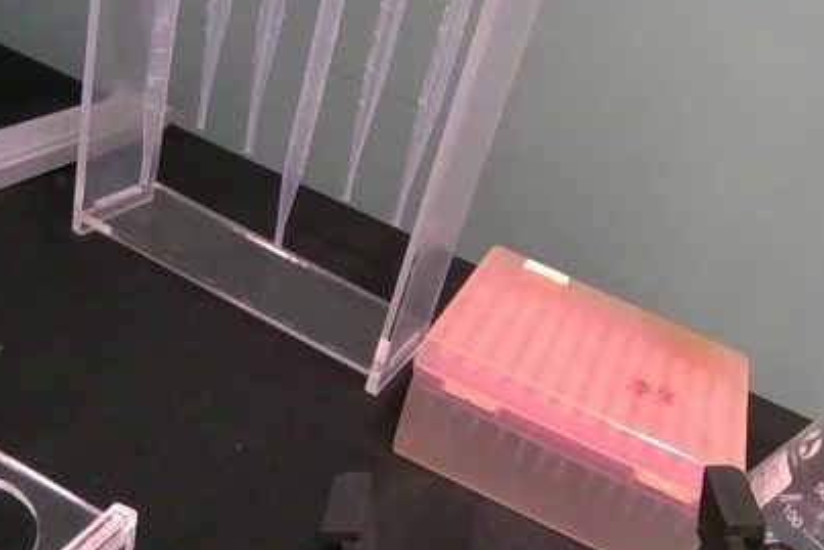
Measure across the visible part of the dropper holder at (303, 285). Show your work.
True size ≈ 15.7 cm
Edge pixels: (90, 12), (489, 148)
Apparent size = √((489 - 90)² + (148 - 12)²) = 422 px
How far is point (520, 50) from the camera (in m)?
0.28
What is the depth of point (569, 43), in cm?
65.3
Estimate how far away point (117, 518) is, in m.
0.15
